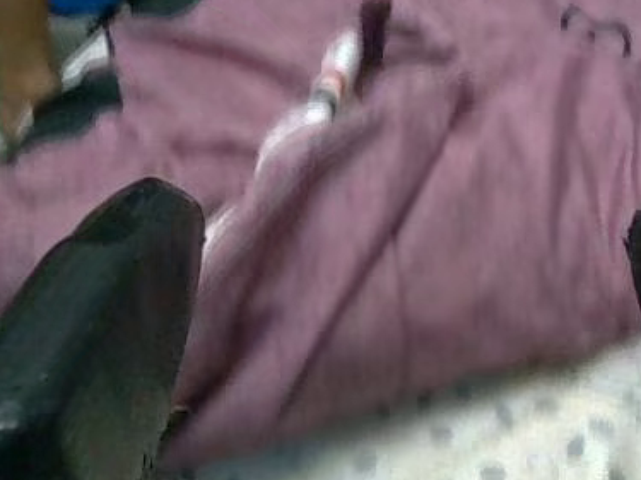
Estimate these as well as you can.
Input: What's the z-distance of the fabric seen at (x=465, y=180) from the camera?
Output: Looks like 23.0 centimeters.
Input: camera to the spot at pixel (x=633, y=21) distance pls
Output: I'd estimate 35.6 centimeters.
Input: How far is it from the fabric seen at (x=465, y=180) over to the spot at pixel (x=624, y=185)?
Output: Somewhere around 6.4 centimeters.
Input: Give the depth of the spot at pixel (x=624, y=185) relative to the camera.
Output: I'd estimate 24.7 centimeters.
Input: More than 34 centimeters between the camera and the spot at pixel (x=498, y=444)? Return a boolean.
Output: False
